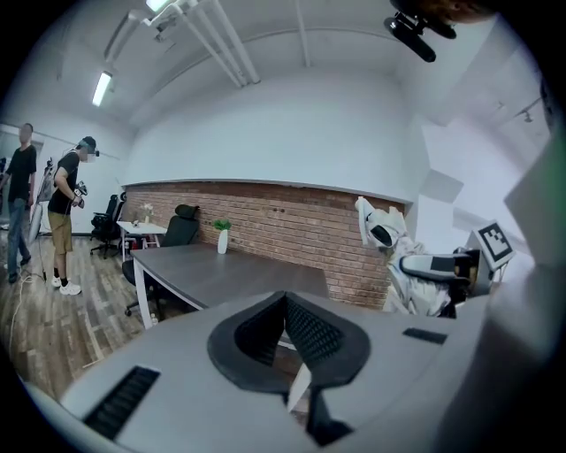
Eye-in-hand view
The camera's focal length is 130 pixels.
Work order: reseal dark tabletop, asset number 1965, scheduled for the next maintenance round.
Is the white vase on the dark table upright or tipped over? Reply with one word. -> Upright
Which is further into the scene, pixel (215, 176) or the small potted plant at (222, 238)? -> Pixel (215, 176)
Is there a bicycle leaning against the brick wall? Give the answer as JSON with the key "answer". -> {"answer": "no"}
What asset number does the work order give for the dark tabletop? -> The work order gives the asset number as 1965.
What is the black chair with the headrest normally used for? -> It is normally used for sitting on, for example while working at a desk.
